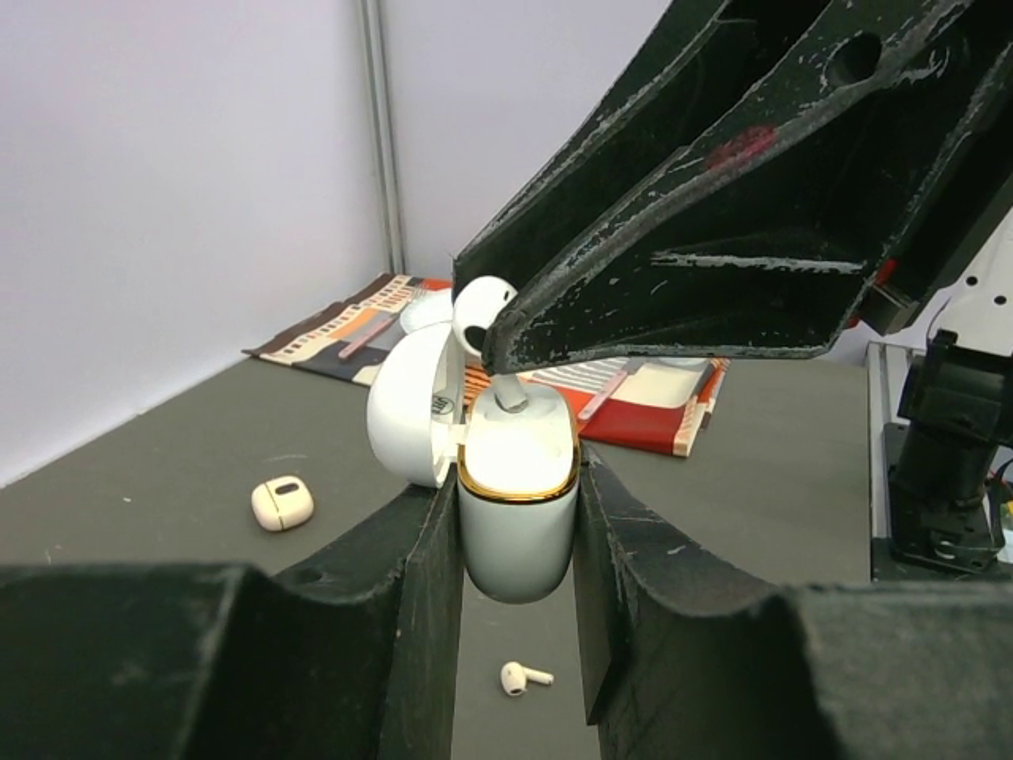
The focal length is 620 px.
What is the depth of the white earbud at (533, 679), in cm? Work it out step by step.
True span ~ 3.2 cm
Opposite edges: (500, 679), (553, 679)
Apparent span = 553 - 500 = 53 px
Distance = focal length * true span / apparent span = 620 * 3.2 / 53 = 37.4 cm
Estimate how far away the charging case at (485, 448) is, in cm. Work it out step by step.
True span ~ 5.1 cm
Opposite edges: (402, 341), (569, 556)
Apparent span = sqrt((569 - 402)**2 + (556 - 341)**2) = 272 px
Distance = focal length * true span / apparent span = 620 * 5.1 / 272 = 11.6 cm
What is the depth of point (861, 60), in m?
0.103
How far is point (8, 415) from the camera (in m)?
0.574
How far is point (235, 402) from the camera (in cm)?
68.2
